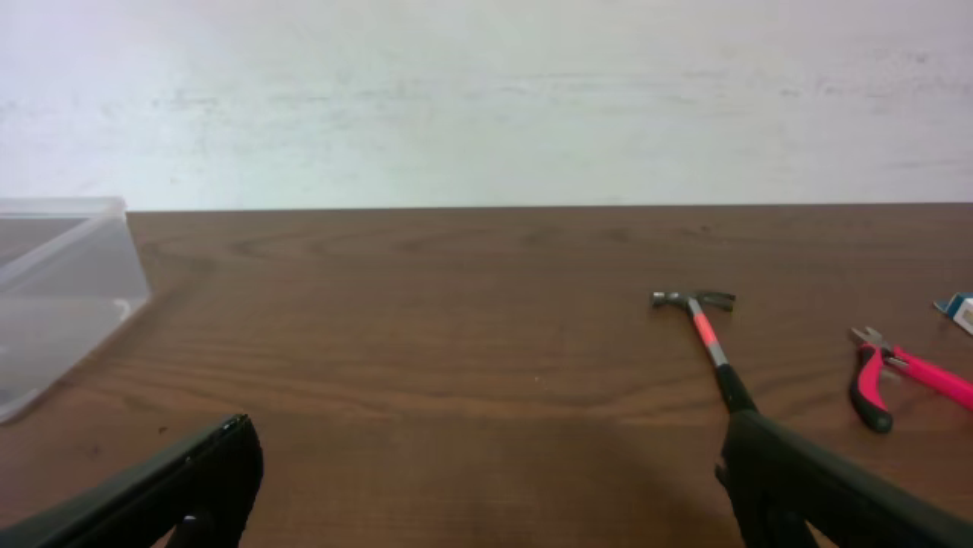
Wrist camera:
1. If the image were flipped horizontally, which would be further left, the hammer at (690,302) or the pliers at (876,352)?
the pliers
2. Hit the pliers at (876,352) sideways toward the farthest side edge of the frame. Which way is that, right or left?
left
